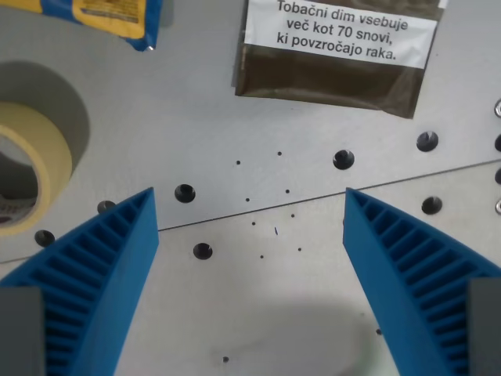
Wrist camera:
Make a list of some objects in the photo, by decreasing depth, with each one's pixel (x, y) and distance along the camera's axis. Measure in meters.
brown tobacco pouch: [369, 54], 0.361 m
beige masking tape roll: [48, 153], 0.360 m

